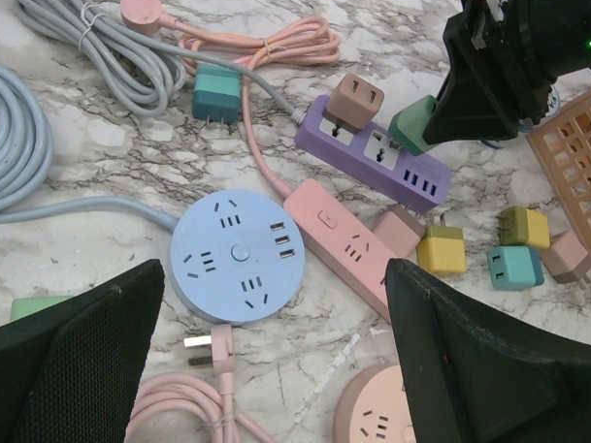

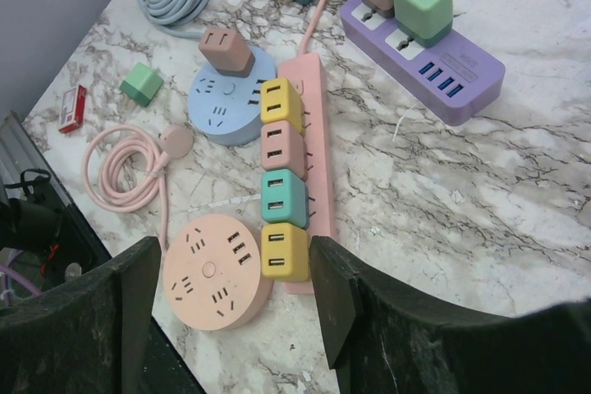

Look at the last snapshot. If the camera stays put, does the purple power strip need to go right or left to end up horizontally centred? left
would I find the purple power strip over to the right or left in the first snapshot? right
